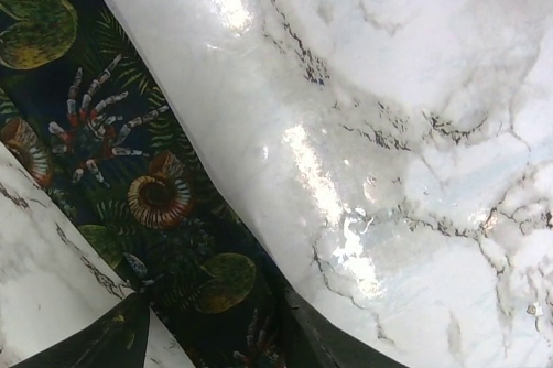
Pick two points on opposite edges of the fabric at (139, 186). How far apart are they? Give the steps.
Real size ≈ 4.5 cm
Opposite edges: (84, 235), (189, 143)
Size in the image = √((189 − 84)² + (235 − 143)²) = 140 px
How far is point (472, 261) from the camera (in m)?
0.158
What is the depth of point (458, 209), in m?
0.150
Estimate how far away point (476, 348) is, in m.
0.173
